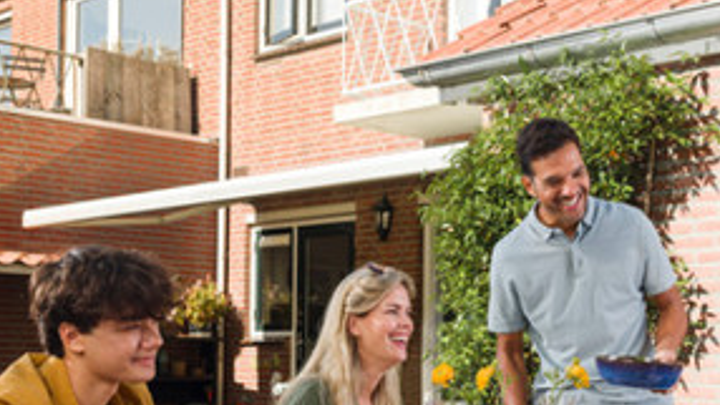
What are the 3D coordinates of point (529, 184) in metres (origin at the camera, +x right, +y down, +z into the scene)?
(0.57, -0.06, 4.37)

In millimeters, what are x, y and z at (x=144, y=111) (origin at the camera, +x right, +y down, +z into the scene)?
(-2363, -1006, 14675)

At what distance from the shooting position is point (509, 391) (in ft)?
13.6

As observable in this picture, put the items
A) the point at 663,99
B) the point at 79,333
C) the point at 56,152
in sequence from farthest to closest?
1. the point at 56,152
2. the point at 663,99
3. the point at 79,333

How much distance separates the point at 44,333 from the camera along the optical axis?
309 cm

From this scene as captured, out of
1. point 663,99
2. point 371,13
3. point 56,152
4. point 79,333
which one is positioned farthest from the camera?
point 56,152

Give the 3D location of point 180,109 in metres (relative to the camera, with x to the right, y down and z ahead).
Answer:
(-2.00, -1.04, 14.78)

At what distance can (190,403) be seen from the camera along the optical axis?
13903 mm

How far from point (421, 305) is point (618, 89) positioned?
17.8 feet

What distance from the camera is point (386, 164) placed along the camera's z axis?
30.6 ft

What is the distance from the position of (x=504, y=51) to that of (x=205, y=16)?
308 inches

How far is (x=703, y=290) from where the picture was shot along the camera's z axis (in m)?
6.73

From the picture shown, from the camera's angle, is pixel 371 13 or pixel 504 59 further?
pixel 371 13

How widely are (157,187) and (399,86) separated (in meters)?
4.05

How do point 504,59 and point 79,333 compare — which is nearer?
point 79,333

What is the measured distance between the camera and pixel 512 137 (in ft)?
23.9

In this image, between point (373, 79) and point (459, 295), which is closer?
point (459, 295)

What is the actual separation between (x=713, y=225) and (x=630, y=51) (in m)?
1.03

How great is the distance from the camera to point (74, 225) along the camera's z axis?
14.1 meters

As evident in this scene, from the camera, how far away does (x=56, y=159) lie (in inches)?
558

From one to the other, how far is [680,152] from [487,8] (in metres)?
4.81

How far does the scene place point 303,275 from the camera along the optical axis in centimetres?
1349

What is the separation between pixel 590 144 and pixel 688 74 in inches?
25.6
